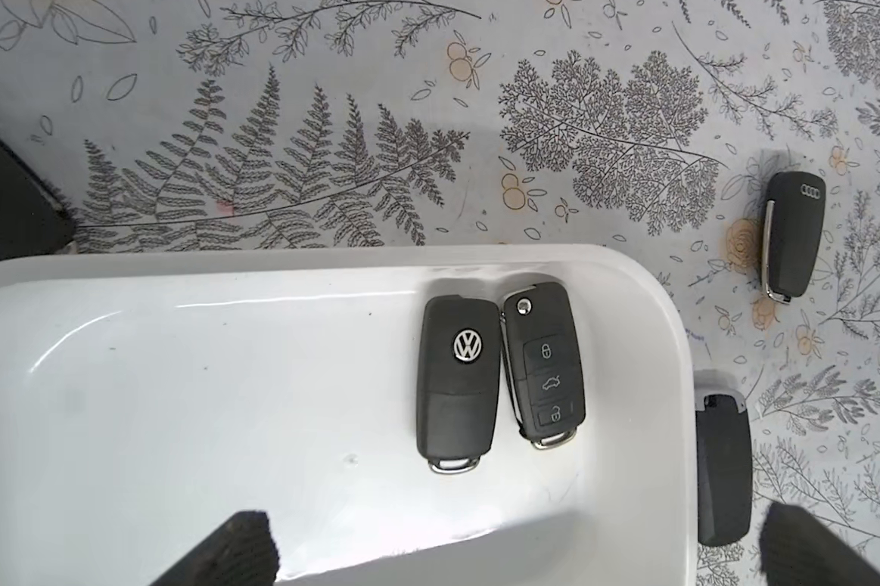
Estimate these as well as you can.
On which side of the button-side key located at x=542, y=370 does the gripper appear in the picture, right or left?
left
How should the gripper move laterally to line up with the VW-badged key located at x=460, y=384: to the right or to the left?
left
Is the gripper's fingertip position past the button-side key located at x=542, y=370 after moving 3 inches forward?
no
